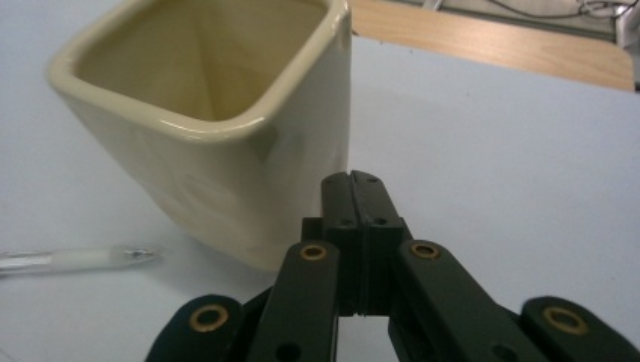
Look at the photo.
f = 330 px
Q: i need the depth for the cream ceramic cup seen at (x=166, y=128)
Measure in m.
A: 0.083 meters.
